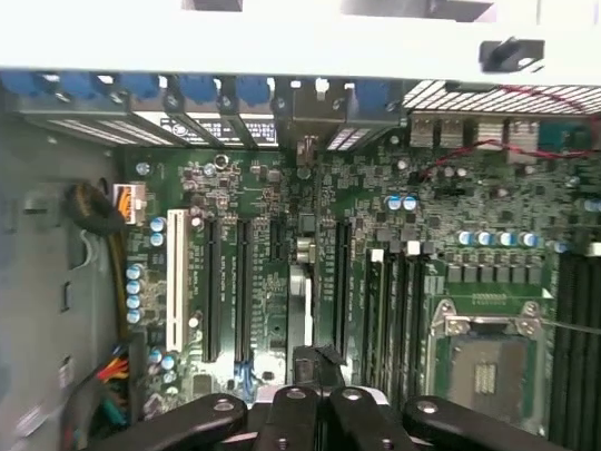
Seen from the camera, the surface at x=134, y=442 lies at a depth of 8.4 centimeters.
The z-distance from the camera to the surface at x=387, y=373 is 28.1 centimeters.
The actual distance between the surface at x=127, y=0 and the surface at x=306, y=418 is close to 29.2 centimeters.
In this image, the depth of the surface at x=127, y=0 is roughly 28.5 centimeters.
Between the surface at x=363, y=180 and the surface at x=292, y=82, the one more in the foreground is the surface at x=292, y=82.
The surface at x=306, y=418 appears at a camera distance of 9.6 centimeters.
